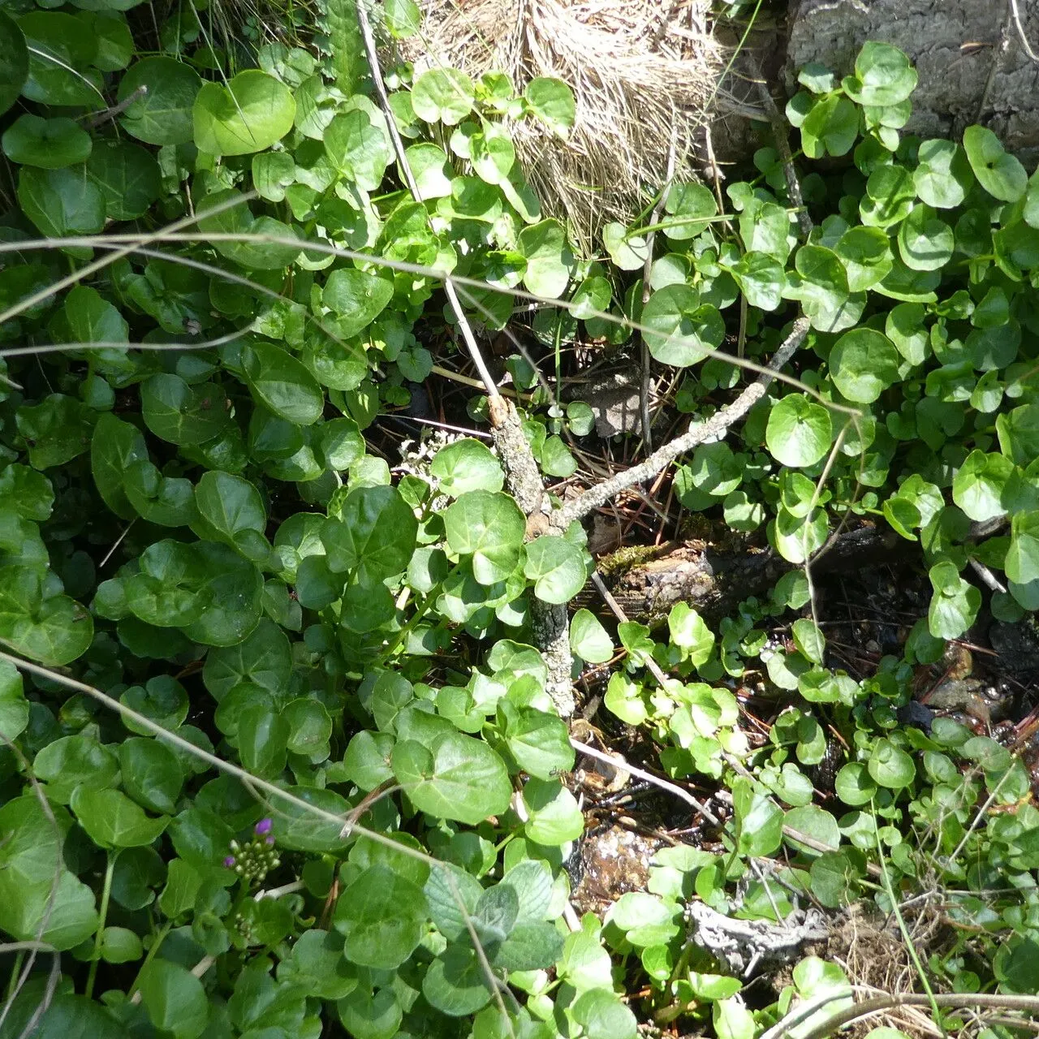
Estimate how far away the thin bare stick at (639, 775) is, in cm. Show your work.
Edges: (569, 739), (719, 822)
Real size ≈ 8.8 cm
Size in the image = √((719 − 569)² + (822 − 739)²) = 171 px
Focal length ≈ 1210 px
Distance = focal length × real size / size in the image = 1210 × 8.8 / 171 = 62.3 cm
